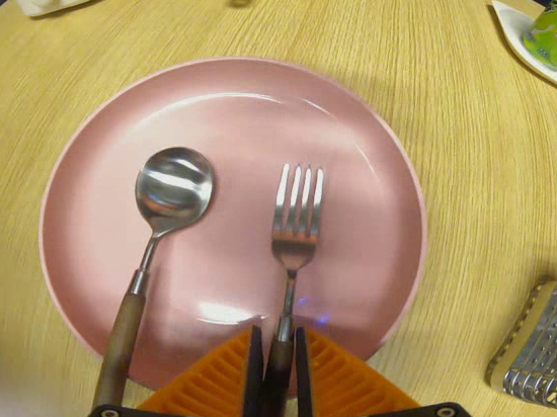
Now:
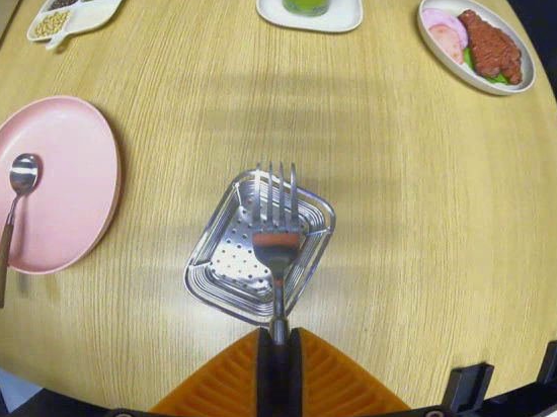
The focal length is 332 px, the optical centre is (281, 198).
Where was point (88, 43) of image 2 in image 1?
[288, 7]
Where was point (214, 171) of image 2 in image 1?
[509, 246]
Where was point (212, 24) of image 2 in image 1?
[464, 41]
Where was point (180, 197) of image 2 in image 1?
[471, 281]
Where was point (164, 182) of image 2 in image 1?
[451, 254]
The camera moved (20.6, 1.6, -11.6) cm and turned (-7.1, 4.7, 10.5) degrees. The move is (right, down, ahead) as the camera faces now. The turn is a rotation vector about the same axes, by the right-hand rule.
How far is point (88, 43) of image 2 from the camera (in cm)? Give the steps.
Match in image 1: (288, 7)
Lens distortion: too large to triangulate
Depth by eye ≈ 33.9 cm
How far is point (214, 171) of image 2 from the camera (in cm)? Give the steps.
Match in image 1: (509, 246)
Lens distortion: too large to triangulate
Depth by eye ≈ 31.5 cm
